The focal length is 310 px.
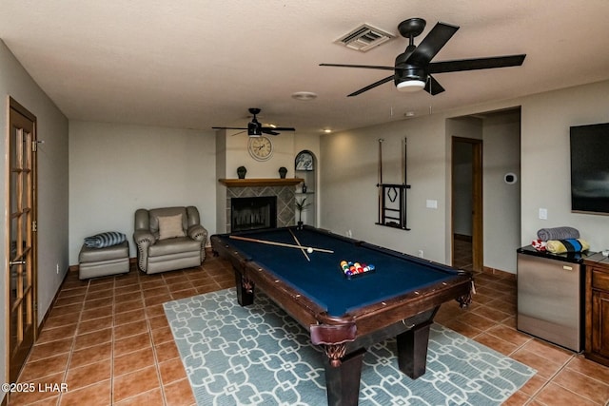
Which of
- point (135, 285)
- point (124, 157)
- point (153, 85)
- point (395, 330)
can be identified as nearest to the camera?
point (395, 330)

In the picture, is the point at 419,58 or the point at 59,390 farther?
the point at 59,390

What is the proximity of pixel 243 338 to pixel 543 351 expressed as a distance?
9.16 feet

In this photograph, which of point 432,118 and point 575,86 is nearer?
point 575,86

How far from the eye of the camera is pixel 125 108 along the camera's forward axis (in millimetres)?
4305

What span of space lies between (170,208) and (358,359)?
4876 millimetres

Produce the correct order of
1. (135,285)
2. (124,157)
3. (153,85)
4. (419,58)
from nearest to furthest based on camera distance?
(419,58) → (153,85) → (135,285) → (124,157)

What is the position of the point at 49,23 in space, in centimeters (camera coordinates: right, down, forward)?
(-159, -113, 197)

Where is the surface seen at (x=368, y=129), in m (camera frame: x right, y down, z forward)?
(1.23, -1.41, 6.03)

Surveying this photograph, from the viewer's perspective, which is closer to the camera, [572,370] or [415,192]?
[572,370]

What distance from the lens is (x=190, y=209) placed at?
6.09 metres

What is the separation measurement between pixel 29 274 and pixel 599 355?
5.10 metres

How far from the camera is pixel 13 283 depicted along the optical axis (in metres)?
2.54

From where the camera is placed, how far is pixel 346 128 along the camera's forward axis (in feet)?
20.8

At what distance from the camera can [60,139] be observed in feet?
14.6

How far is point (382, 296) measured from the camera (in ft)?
6.71

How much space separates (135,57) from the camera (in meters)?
2.50

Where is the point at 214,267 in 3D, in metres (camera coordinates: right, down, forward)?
(-1.56, 1.12, 5.44)

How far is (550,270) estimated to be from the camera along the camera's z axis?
9.67 feet

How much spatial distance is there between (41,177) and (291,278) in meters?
3.02

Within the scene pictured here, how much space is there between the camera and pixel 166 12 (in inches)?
72.1

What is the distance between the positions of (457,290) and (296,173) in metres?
5.73

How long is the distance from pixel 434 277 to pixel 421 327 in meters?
0.40
